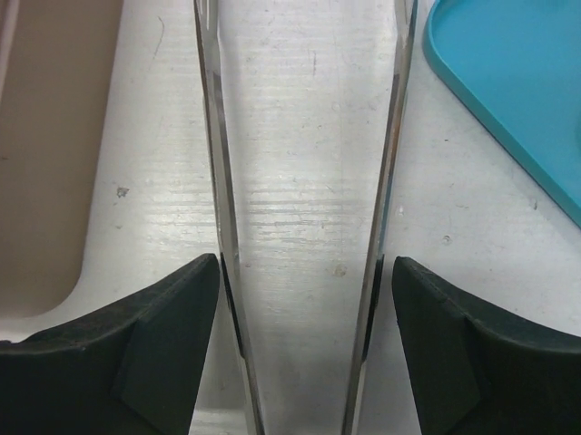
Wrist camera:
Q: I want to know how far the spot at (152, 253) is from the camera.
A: 16.1 cm
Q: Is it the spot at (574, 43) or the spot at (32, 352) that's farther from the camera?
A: The spot at (574, 43)
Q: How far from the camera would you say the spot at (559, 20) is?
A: 15.7 cm
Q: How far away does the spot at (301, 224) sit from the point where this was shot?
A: 15.7 cm
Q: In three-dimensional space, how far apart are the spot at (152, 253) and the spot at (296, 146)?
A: 7.2 cm
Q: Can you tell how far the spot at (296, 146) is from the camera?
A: 16.2 cm
